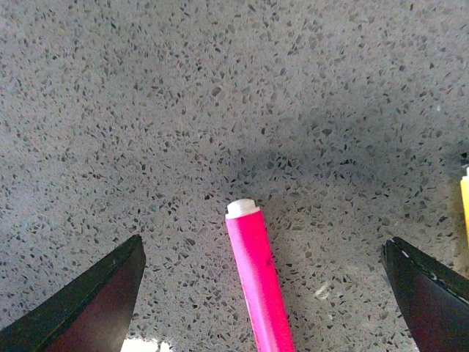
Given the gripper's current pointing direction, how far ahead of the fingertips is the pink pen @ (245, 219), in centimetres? 2
